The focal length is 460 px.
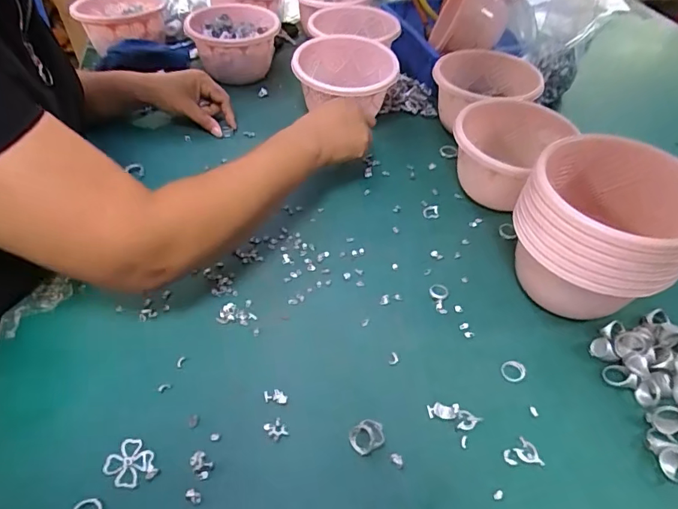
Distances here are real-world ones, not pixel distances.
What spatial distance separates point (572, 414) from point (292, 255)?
0.314 m

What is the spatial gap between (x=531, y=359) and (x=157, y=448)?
1.127 feet

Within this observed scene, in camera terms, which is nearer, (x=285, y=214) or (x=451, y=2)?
(x=285, y=214)

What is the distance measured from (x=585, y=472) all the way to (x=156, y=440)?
13.81 inches

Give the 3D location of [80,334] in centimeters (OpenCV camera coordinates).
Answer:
(-25.1, 7.7, 44.8)

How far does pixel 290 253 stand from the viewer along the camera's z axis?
0.525 m

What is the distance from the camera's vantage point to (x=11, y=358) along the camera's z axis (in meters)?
0.429

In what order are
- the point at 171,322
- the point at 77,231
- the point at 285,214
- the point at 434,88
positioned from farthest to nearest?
the point at 434,88 → the point at 285,214 → the point at 171,322 → the point at 77,231

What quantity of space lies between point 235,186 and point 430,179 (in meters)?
0.293

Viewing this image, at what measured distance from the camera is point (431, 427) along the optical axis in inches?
15.61

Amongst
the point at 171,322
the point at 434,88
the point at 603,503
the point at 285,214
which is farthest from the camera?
the point at 434,88

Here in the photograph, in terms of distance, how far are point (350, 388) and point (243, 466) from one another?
0.111 metres

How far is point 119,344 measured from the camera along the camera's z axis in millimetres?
440

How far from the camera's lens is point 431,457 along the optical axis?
0.381m

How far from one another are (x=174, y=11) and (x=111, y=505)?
31.72 inches

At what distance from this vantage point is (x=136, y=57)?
723 mm

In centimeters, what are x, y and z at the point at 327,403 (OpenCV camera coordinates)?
(-1.1, 13.1, 40.8)

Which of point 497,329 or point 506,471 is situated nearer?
point 506,471

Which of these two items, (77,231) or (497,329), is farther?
(497,329)

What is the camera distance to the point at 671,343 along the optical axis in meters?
0.438

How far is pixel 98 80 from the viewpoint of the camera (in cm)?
62.8

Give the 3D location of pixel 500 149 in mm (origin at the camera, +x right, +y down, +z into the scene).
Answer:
(211, -137, 610)

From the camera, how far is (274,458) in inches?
14.77
